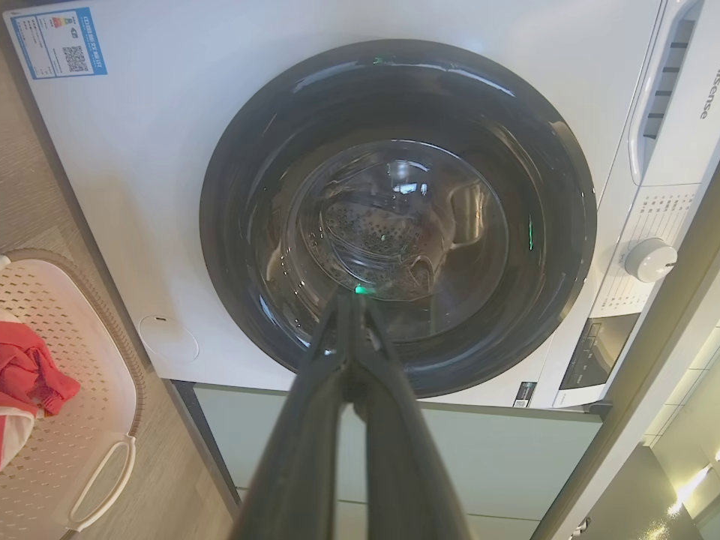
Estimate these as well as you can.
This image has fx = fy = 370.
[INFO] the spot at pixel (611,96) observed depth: 35.4 centimetres
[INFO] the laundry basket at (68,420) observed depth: 47.6 centimetres
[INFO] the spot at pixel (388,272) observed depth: 53.4 centimetres
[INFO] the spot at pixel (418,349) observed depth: 55.4 centimetres
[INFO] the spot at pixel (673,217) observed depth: 41.5 centimetres
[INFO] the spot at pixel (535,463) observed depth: 73.1 centimetres
